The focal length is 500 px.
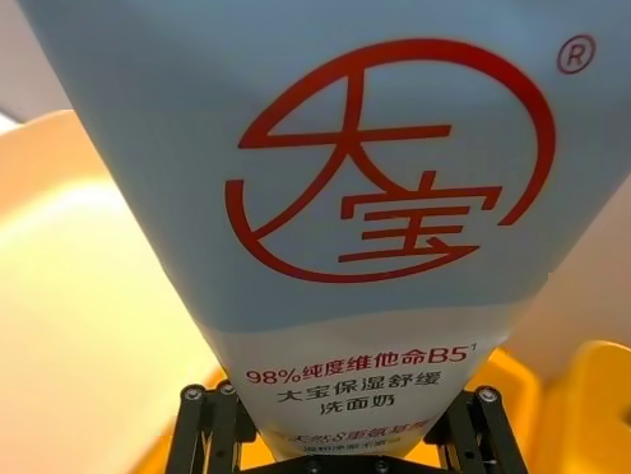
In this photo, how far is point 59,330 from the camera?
35.4cm

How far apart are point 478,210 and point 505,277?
1.8 centimetres

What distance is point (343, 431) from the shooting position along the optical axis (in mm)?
111

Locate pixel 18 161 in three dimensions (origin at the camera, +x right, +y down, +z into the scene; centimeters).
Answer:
(-23.7, -6.1, 39.4)

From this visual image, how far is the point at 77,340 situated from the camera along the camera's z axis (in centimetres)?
35.2

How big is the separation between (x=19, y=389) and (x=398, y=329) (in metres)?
0.323

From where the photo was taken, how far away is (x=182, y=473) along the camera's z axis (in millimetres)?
122

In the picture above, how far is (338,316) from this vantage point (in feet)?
0.259

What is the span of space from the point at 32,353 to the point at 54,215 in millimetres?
138

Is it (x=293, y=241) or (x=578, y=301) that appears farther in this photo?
(x=578, y=301)

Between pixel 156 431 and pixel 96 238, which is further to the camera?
pixel 96 238

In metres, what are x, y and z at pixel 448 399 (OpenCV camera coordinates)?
(0.030, 0.037, 0.113)

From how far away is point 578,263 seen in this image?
0.315m

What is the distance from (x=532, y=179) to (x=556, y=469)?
0.252m

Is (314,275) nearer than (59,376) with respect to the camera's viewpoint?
Yes

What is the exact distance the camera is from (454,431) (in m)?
0.135

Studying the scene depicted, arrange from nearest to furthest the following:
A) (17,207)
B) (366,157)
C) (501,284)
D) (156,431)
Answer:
1. (366,157)
2. (501,284)
3. (156,431)
4. (17,207)

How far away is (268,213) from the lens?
6.1 centimetres

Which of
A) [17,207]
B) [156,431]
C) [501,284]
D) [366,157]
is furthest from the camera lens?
[17,207]

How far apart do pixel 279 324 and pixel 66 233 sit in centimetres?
39.8

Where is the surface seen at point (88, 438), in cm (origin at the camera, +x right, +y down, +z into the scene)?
(-14.3, 12.7, 30.7)

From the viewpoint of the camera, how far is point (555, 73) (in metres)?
0.052
